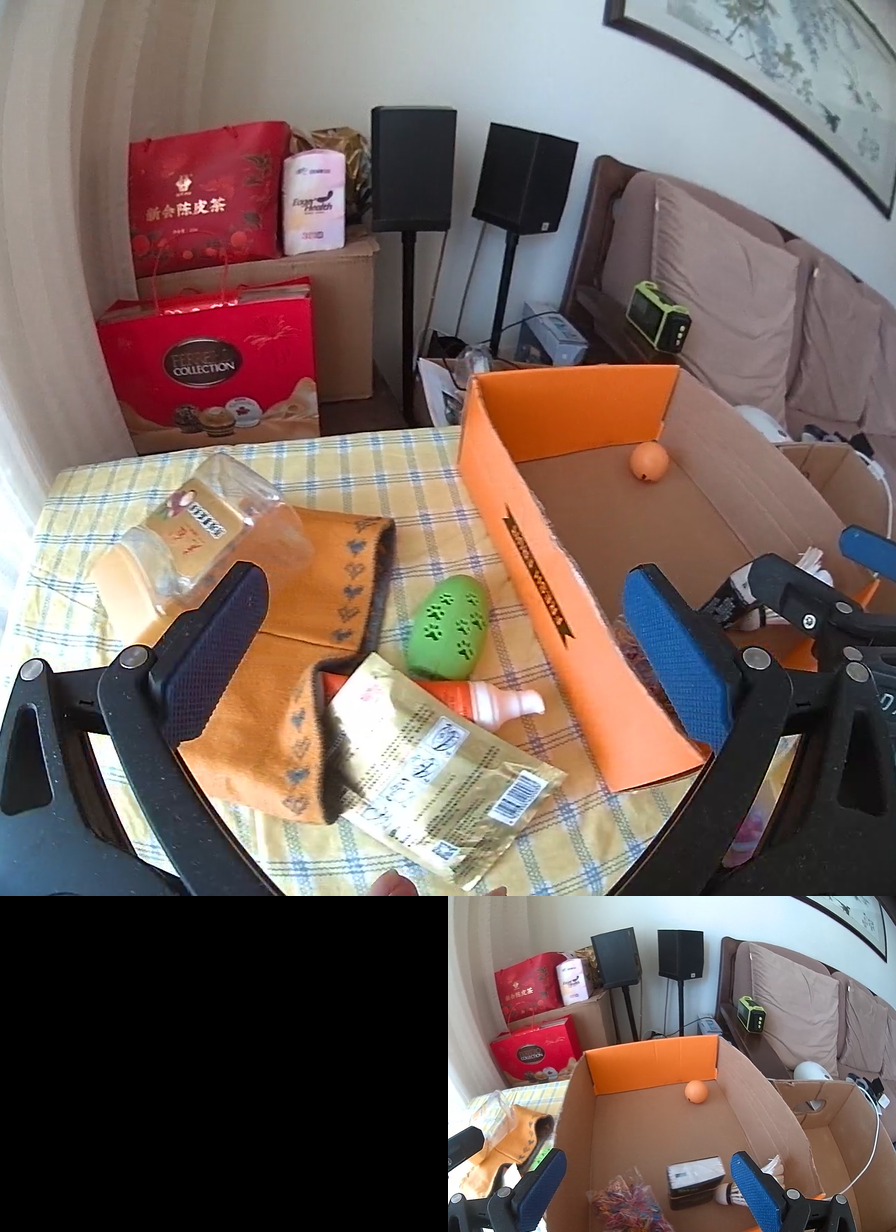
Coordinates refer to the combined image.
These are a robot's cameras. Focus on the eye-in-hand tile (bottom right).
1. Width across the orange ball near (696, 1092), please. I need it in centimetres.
4.0
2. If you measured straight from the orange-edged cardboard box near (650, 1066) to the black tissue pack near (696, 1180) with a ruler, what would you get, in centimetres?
22.4
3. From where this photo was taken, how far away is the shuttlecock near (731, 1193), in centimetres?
18.4
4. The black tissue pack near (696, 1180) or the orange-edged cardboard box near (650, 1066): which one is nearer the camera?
black tissue pack
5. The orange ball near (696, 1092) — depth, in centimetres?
32.0
